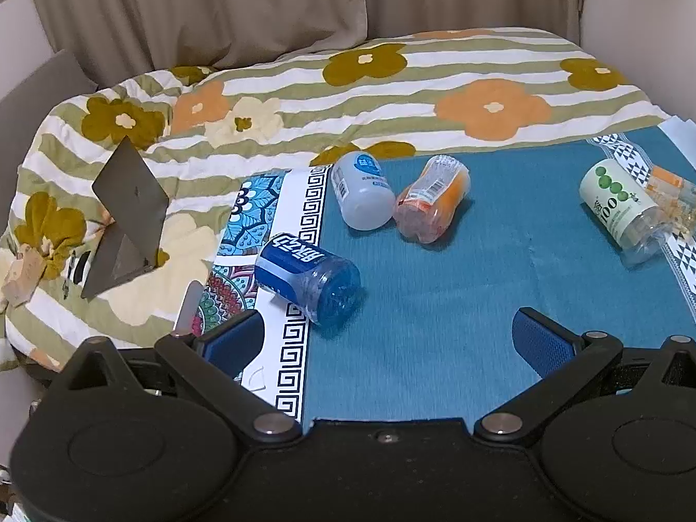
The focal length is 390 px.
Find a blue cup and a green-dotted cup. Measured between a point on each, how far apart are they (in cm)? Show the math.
Blue cup: at (307, 279), depth: about 33.0 cm
Green-dotted cup: at (620, 204), depth: about 34.8 cm
Offset across the image: about 31.8 cm
Depth offset = 34.8 - 33.0 = 1.8 cm
Distance = sqrt(offset across the image^2 + depth offset^2) = sqrt(31.8^2 + 1.8^2) = 31.9 cm
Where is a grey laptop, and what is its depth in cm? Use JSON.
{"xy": [124, 222], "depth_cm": 62.4}
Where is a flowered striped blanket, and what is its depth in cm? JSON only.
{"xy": [396, 87], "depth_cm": 103.5}
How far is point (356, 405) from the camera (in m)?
0.305
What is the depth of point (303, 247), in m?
0.359
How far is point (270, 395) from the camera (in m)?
0.318
